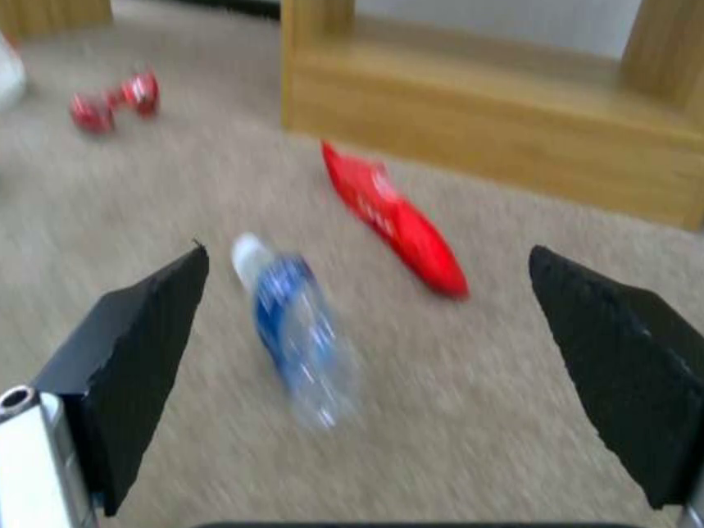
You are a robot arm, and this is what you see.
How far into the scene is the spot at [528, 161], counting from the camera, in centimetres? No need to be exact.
54 cm

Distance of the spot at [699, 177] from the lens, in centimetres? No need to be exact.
50 cm

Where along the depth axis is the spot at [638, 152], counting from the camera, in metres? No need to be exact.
0.51 m

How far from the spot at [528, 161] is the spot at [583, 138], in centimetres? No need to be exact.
7 cm

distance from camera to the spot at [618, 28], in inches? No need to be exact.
39 in

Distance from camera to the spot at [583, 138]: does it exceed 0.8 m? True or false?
False

